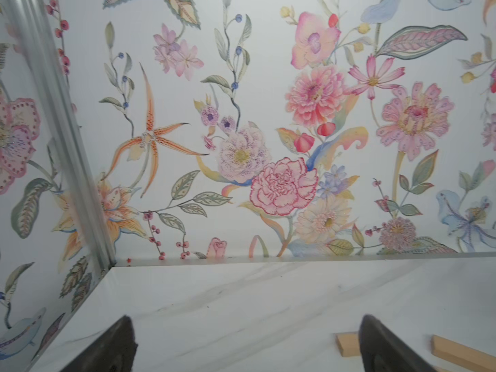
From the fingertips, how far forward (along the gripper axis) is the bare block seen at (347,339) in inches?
6.3
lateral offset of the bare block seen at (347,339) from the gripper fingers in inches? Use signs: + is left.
-6.1
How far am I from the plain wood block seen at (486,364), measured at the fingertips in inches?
16.5
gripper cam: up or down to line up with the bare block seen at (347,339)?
down
